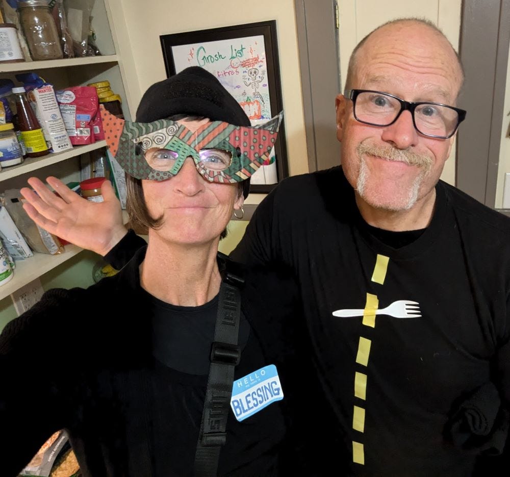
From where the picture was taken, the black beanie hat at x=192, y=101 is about 84 centimetres away.
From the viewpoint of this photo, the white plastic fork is 101 centimetres away.
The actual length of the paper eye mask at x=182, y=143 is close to 23 centimetres.
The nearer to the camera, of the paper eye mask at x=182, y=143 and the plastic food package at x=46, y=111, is the paper eye mask.
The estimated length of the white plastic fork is 14 centimetres.
